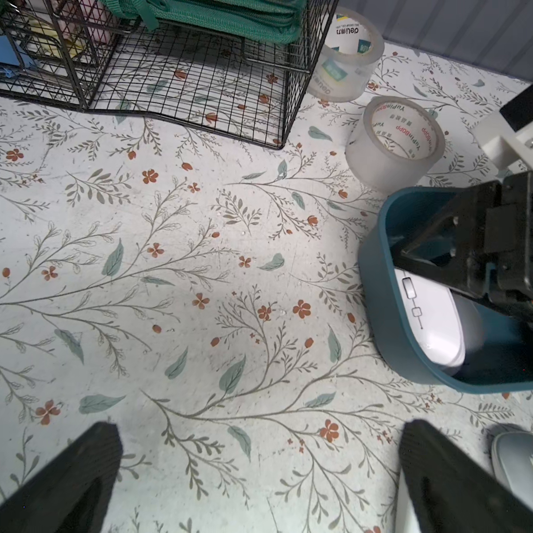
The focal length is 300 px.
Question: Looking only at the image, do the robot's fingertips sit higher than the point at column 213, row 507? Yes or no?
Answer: Yes.

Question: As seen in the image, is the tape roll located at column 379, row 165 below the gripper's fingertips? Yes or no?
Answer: No.

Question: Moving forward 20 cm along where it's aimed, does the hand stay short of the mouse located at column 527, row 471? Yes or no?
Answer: No.

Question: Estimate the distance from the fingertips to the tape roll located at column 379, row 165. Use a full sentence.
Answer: The tape roll located at column 379, row 165 sits 30.0 cm from the gripper's fingertips.

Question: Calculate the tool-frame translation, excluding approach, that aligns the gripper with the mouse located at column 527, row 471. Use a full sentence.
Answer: The alignment correction needed for the mouse located at column 527, row 471 in the gripper frame is 21.3 cm right and 15.2 cm down.

